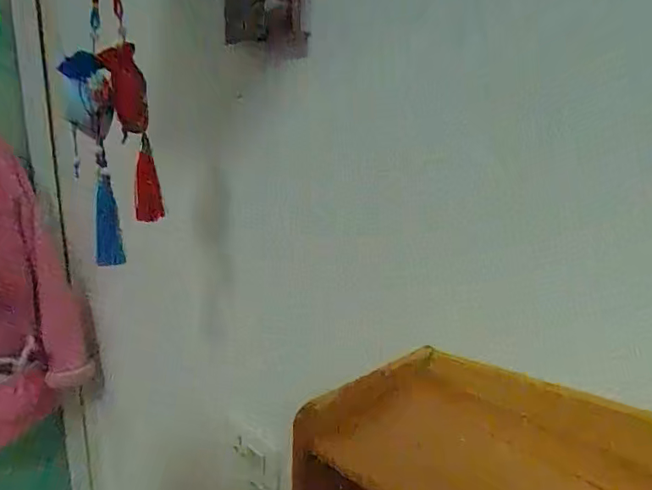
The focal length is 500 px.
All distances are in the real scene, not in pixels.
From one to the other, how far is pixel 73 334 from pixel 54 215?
24.1 centimetres

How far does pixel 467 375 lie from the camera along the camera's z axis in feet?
1.314

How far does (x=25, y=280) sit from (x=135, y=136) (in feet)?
2.082

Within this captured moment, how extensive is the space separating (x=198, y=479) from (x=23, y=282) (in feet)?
1.760

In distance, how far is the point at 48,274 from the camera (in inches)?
38.66

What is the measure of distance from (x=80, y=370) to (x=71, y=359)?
2.9 centimetres

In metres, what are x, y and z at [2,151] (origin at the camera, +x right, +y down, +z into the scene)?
(-0.569, -0.165, 0.877)

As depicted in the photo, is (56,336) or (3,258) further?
(56,336)

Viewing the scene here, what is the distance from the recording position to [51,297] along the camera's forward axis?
0.989 metres

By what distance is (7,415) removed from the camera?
95.9 cm

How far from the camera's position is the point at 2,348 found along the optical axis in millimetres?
911

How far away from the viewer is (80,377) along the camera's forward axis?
1018mm

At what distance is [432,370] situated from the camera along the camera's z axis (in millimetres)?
416

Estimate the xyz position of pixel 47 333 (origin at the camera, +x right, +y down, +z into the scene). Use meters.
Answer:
(-0.558, 0.177, 1.000)

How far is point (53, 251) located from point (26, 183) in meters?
0.143

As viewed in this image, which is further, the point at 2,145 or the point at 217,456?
the point at 217,456

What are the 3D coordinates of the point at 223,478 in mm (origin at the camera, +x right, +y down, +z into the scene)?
(-218, 495, 1061)

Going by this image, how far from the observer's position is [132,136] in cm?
47.5

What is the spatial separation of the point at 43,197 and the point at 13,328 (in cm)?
25.0

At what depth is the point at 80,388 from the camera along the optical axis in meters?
1.022
